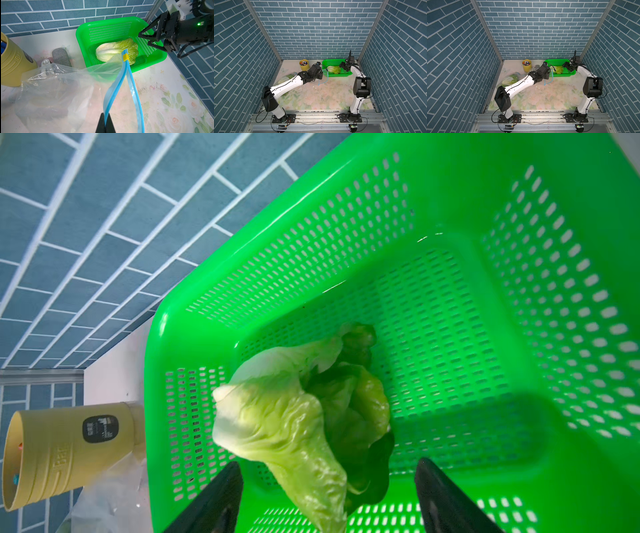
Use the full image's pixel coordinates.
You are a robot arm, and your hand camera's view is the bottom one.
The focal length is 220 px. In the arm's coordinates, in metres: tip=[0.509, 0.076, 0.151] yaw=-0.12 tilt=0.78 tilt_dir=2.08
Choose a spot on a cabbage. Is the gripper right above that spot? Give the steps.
Cabbage: pixel (277, 419)
Going straight down, the gripper lands at: (386, 426)
Error right in the picture: about -0.053 m
Error up in the picture: about 0.009 m
Picture right, in the arm's axes = (cos(yaw), sin(yaw)) = (cos(-0.12), sin(-0.12)) = (0.993, -0.120)
Picture up, in the arm's axes = (-sin(yaw), cos(yaw)) = (0.120, 0.993)
Move = error right * picture right + error up * picture up = -0.053 * (0.993, -0.120) + 0.009 * (0.120, 0.993) = (-0.052, 0.015) m
Goal = tip + move = (0.509, 0.076) + (-0.052, 0.015) = (0.457, 0.091) m
Distance to move = sqrt((-0.052)^2 + 0.015^2) = 0.054 m
Lined up (within 0.02 m)? 0.054 >= 0.02, so no
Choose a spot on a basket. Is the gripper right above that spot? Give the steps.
Basket: pixel (450, 185)
Going straight down, the gripper lands at: (386, 426)
Error right in the picture: about 0.055 m
Error up in the picture: about 0.170 m
Picture right, in the arm's axes = (cos(yaw), sin(yaw)) = (cos(-0.12), sin(-0.12)) = (0.993, -0.120)
Picture up, in the arm's axes = (-sin(yaw), cos(yaw)) = (0.120, 0.993)
Move = error right * picture right + error up * picture up = 0.055 * (0.993, -0.120) + 0.170 * (0.120, 0.993) = (0.075, 0.162) m
Goal = tip + move = (0.509, 0.076) + (0.075, 0.162) = (0.584, 0.238) m
Distance to move = sqrt(0.075^2 + 0.162^2) = 0.179 m
Lined up (within 0.02 m)? 0.179 >= 0.02, so no
